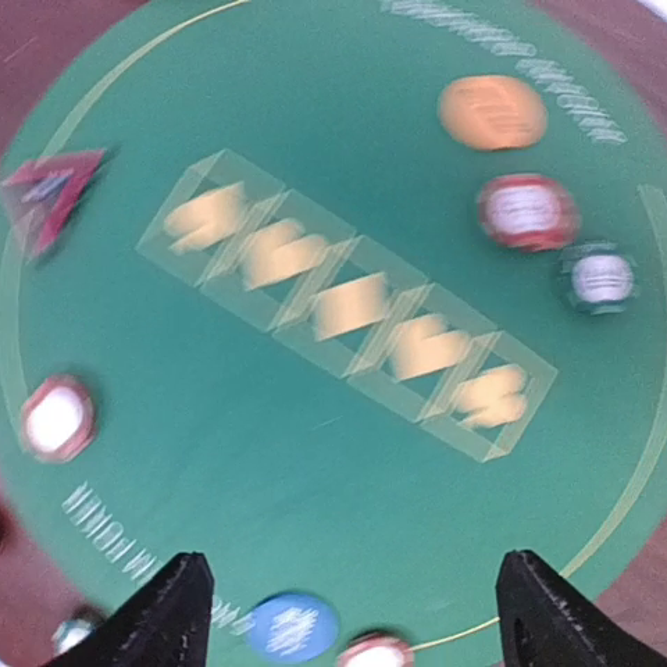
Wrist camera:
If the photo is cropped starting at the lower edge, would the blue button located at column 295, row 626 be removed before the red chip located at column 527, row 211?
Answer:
Yes.
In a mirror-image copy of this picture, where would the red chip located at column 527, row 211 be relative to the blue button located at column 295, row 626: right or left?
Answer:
Left.
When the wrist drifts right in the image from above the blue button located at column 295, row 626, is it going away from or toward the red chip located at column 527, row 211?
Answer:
Toward.
